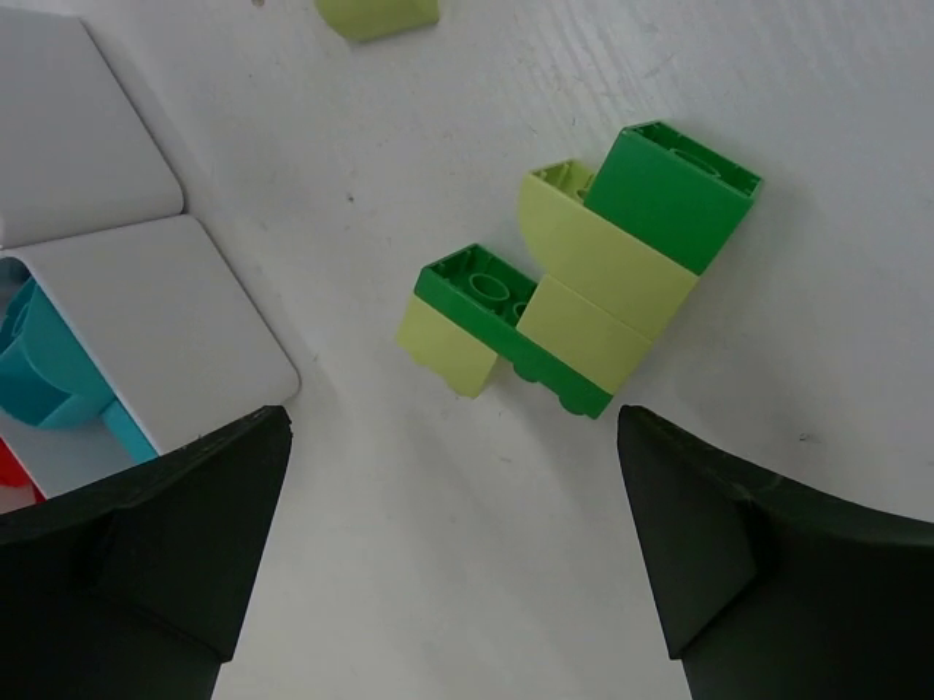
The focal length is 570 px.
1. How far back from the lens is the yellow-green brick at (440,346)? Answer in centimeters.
16.8 cm
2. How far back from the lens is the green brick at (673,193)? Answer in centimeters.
12.1 cm
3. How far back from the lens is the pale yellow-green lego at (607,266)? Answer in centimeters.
13.4 cm
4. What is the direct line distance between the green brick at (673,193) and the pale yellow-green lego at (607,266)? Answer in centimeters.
2.2 cm
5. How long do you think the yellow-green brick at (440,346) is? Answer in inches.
1.2 in
